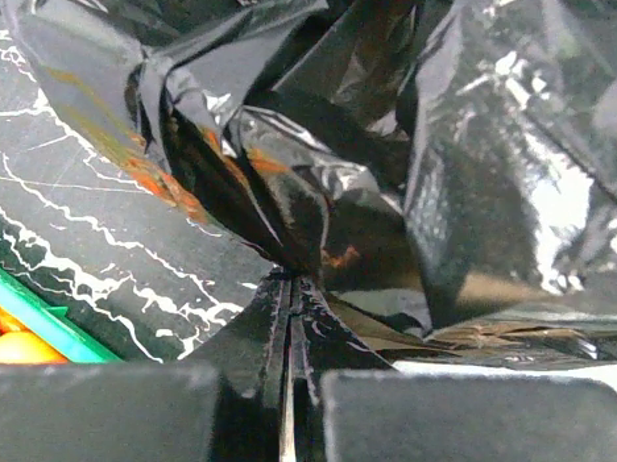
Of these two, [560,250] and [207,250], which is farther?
[207,250]

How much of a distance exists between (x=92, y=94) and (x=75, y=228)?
0.31 metres

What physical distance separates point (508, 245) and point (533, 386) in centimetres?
5.0

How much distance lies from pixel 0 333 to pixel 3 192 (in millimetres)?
125

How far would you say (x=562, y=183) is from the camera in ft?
0.26

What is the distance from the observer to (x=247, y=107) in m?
0.09

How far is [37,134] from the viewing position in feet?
1.28

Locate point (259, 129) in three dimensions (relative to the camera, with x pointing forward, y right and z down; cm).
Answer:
(8.9, -0.9, -1.8)

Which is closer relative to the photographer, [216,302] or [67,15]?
[67,15]

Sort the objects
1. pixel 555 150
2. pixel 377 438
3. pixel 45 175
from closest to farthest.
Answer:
1. pixel 377 438
2. pixel 555 150
3. pixel 45 175

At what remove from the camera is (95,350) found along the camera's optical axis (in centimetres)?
31.3

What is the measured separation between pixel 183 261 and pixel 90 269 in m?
0.07

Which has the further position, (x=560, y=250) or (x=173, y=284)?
(x=173, y=284)

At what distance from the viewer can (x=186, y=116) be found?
0.299 feet

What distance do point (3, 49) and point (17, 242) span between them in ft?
0.53

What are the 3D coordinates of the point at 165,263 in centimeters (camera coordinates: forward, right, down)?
(36.7, -10.3, 2.3)

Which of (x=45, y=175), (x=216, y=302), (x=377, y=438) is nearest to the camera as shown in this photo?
(x=377, y=438)

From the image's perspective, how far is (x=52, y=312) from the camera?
13.32 inches

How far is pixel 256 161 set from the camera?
93 millimetres

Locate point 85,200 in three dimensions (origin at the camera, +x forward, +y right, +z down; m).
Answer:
(0.380, -0.168, -0.023)

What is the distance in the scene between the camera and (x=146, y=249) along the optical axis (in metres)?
0.37

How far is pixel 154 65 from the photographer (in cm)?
9.0

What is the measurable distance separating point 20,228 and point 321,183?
363 mm
